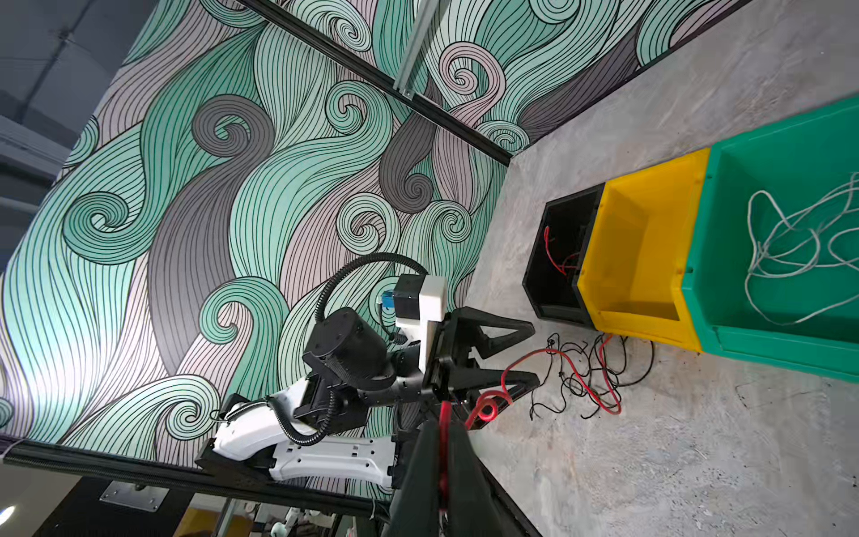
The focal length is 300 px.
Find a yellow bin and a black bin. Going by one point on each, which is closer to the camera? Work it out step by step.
Yellow bin: pixel (633, 267), depth ~ 40.2 cm
Black bin: pixel (553, 293), depth ~ 50.5 cm
Comparison: 40.2 < 50.5
Closer to the camera: yellow bin
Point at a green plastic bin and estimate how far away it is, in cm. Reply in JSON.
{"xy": [797, 157], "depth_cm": 25.7}
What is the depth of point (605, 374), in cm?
39.1
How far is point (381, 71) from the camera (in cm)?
84.6
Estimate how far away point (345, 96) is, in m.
0.834
